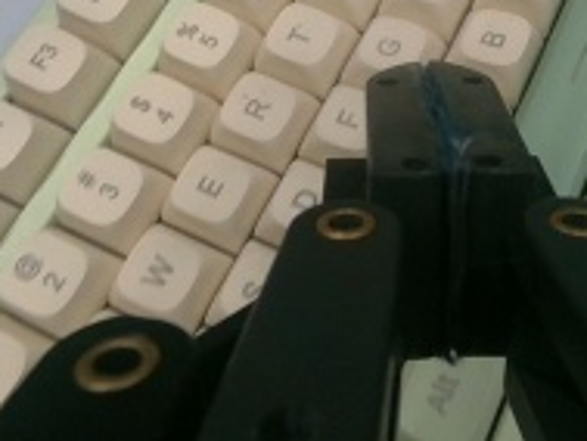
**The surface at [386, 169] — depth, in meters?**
roughly 0.084 m

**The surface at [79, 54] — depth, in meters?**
roughly 0.147 m

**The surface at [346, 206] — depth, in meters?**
roughly 0.081 m

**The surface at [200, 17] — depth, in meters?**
roughly 0.145 m

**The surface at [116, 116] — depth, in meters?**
roughly 0.140 m

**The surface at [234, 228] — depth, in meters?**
roughly 0.133 m

